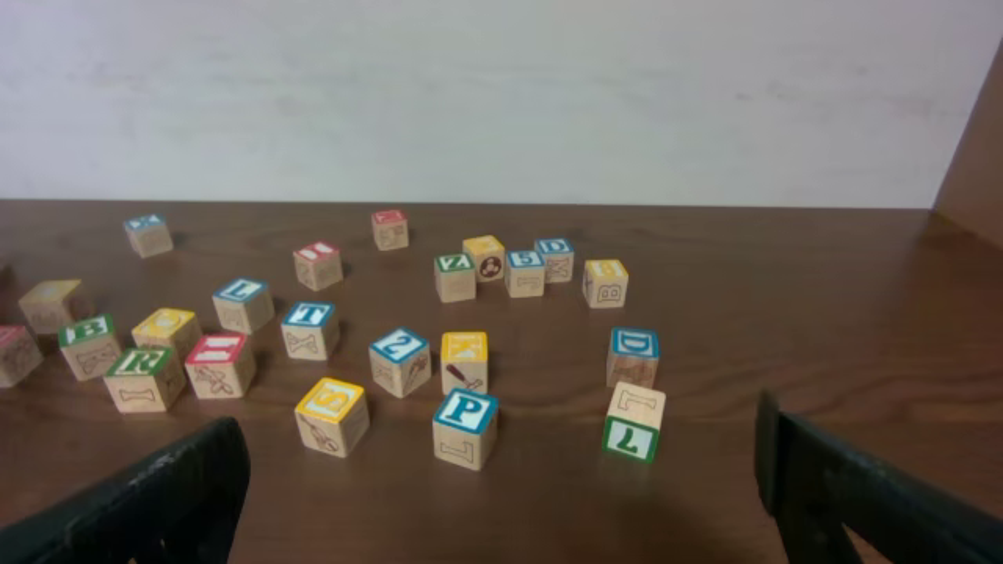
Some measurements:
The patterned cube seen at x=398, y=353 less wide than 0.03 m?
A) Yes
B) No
B)
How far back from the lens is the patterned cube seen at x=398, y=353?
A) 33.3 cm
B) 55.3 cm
A)
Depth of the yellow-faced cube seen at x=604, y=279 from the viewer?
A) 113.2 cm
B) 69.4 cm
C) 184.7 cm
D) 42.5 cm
D)
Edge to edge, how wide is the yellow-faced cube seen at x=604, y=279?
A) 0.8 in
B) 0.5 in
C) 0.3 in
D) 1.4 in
D)
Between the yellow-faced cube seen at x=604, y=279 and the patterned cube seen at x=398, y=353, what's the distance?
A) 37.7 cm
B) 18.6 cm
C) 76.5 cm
B)
